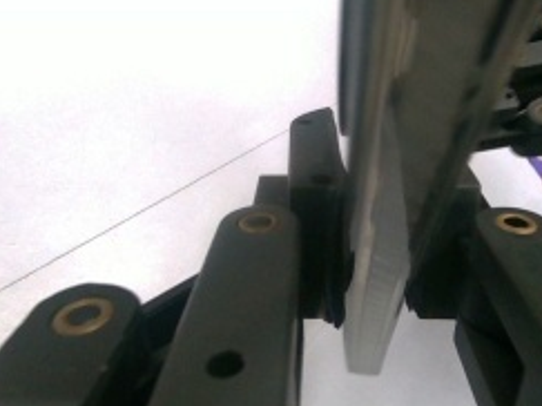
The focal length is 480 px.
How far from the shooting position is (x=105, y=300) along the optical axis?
68mm

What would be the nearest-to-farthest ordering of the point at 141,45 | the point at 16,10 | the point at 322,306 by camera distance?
the point at 322,306, the point at 16,10, the point at 141,45

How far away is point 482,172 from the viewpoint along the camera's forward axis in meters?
0.398

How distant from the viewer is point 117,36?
0.790 feet

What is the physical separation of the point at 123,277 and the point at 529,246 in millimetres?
156

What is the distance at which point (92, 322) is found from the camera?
2.53 inches

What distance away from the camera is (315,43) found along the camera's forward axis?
33.8cm

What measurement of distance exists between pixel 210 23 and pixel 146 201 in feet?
0.420

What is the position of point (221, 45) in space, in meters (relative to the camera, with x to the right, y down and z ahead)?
(-0.027, -0.091, 0.281)

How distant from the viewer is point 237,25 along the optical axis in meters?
0.297

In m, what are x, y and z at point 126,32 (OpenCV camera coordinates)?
(-0.071, -0.084, 0.245)

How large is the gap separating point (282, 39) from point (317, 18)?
0.054 meters

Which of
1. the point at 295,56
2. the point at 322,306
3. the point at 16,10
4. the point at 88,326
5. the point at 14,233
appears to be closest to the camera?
the point at 88,326

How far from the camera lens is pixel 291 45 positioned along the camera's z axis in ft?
1.047

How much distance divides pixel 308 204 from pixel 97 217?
0.431 feet

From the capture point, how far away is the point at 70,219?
0.190m

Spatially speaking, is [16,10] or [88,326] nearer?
[88,326]

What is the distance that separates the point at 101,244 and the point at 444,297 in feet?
0.469

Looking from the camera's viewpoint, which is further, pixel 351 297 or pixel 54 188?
pixel 54 188

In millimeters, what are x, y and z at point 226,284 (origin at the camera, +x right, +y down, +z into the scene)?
(-6, 11, 67)

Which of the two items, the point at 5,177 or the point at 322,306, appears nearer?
the point at 322,306

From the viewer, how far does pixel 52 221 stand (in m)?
0.186
